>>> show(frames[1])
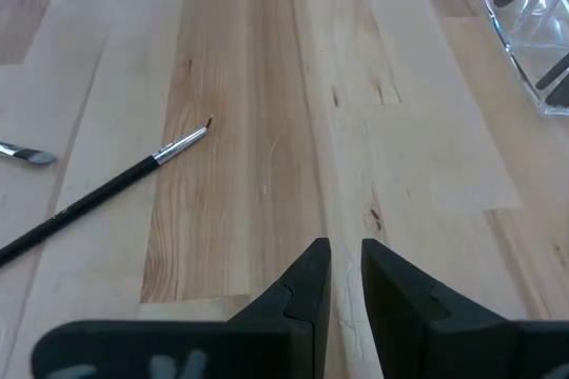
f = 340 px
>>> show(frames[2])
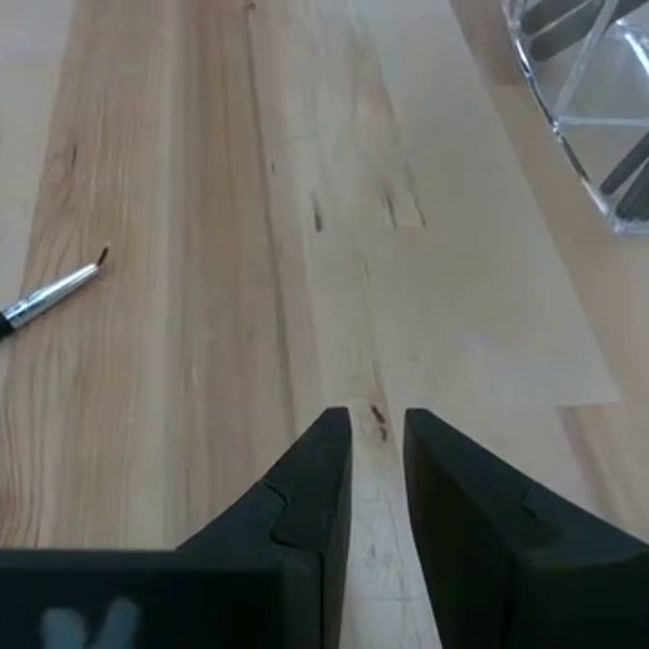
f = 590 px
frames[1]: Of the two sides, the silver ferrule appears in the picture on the left.
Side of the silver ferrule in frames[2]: left.
